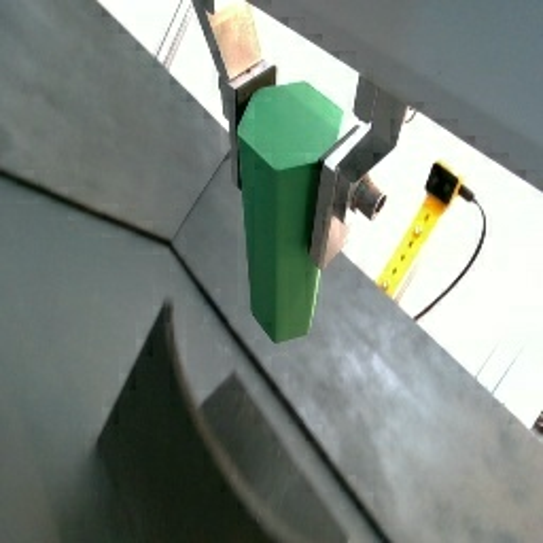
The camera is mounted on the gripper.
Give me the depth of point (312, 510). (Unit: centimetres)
21.7 cm.
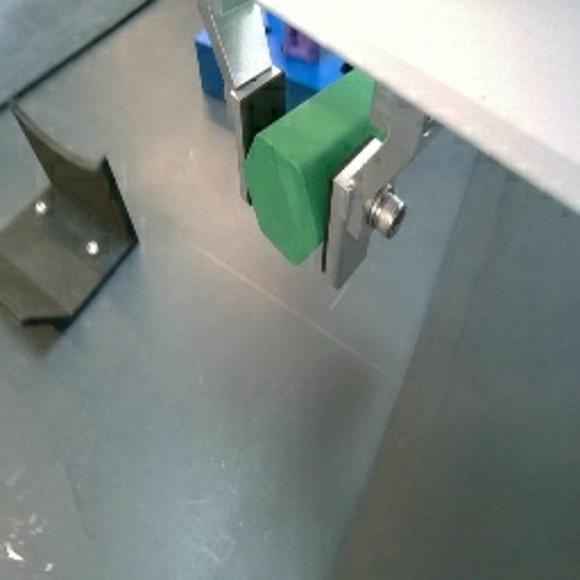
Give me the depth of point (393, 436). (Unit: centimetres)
23.2 cm.
